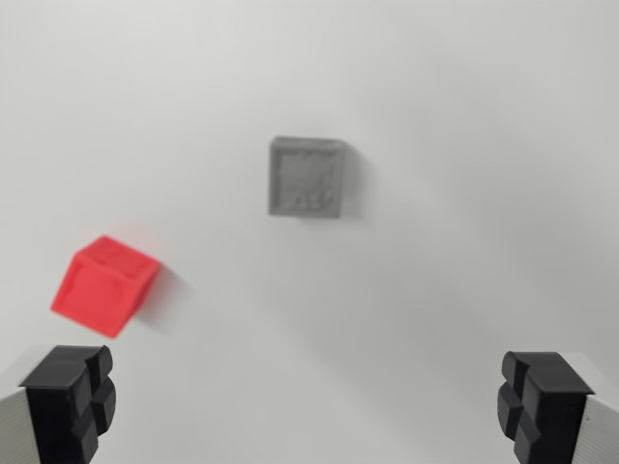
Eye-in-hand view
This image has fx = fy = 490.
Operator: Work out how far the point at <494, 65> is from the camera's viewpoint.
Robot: Approximately 0.387 m.
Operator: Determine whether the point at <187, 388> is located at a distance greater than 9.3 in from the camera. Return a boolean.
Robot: True
